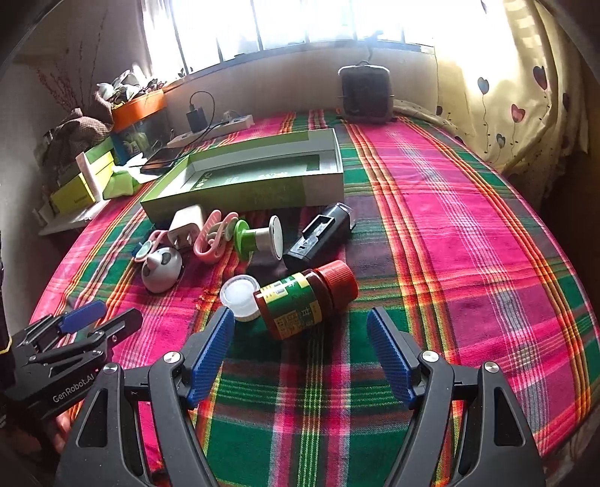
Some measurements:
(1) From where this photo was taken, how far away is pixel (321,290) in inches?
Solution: ~4.8 inches
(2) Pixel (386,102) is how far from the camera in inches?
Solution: ~14.9 inches
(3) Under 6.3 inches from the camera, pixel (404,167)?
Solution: Nope
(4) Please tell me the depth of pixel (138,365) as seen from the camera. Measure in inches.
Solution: ~5.0 inches
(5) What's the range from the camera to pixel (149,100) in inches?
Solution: ~20.0 inches
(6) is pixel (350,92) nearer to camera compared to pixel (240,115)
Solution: Yep
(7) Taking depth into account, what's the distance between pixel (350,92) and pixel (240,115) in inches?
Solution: ~15.6 inches
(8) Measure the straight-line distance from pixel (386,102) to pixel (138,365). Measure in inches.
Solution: ~21.9 inches
